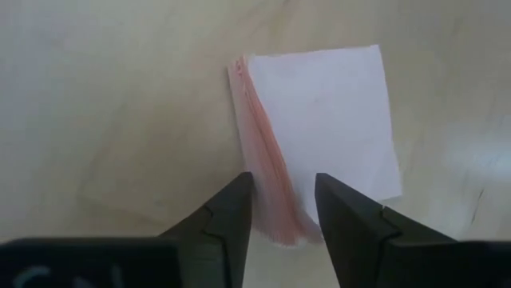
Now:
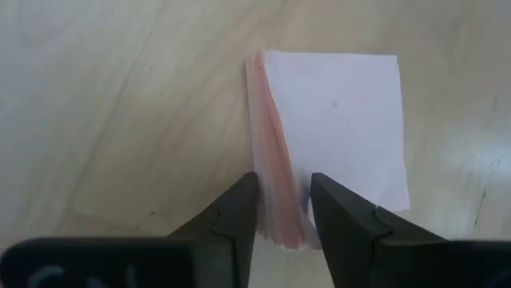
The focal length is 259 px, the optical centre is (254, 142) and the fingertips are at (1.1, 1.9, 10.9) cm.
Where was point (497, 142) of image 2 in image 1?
[493, 143]
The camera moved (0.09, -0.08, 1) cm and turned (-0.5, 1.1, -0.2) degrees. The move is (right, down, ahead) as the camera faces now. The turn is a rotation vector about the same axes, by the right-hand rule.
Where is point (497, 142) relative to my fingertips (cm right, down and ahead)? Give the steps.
In image 1: (493, 143)
Lens distortion: small
Without the rotation = (493, 143) rotated by (0.5, -1.1, 0.2) degrees = (484, 142)
Shift in x = 484 - 497 = -13 px
Pixels from centre = 484 - 254 = 230 px
Depth = (focal length × move right - pixels from centre × move ahead) / shift = (259 × 0.09 - 230 × 1) / (-13) = (23.31 - 230) / (-13) = -206.69 / (-13) = 15.9 cm
Right of the camera ≈ 15.1 cm
Down from the camera ≈ 0.0 cm
Offset = (right, down, depth) - fingertips = (15.1, 0.0, 15.9) - (1.1, 1.9, 10.9) = (14.0, -1.9, 5.0) cm
Between the fingers? no
